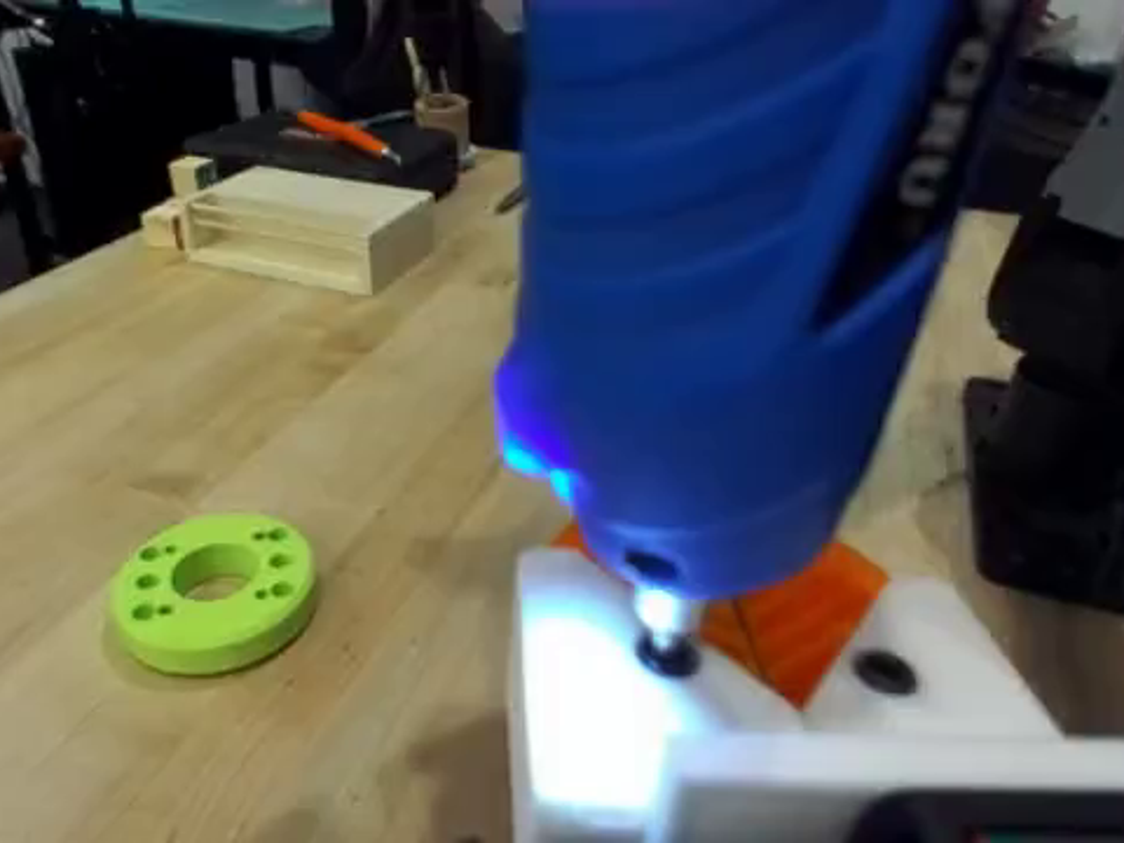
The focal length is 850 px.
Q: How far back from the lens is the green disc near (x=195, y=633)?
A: Roughly 350 mm
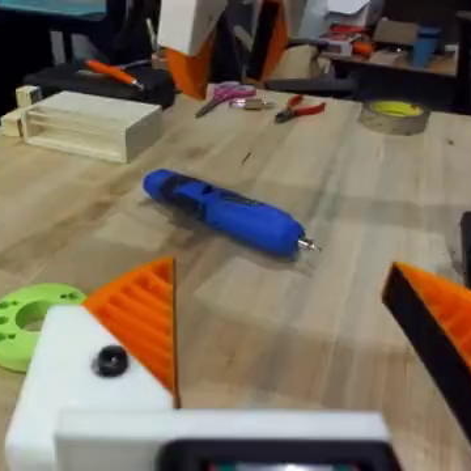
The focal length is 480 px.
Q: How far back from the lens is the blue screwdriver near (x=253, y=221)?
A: Roughly 475 mm
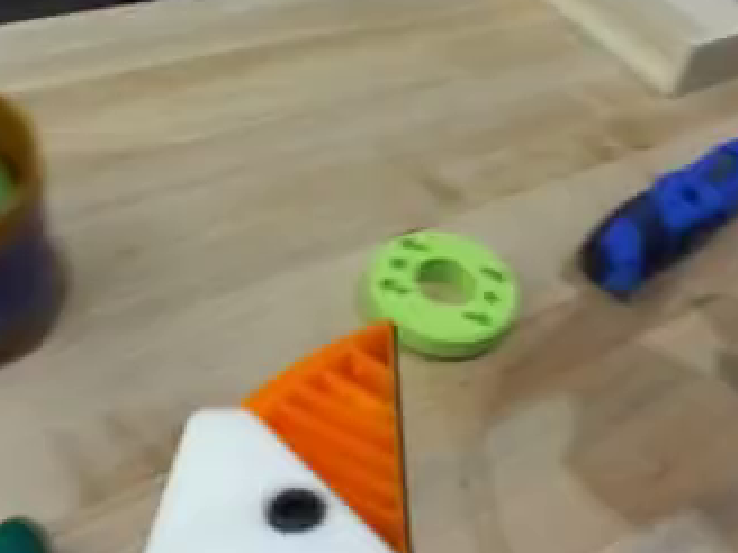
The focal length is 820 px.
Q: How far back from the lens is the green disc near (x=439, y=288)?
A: Roughly 499 mm
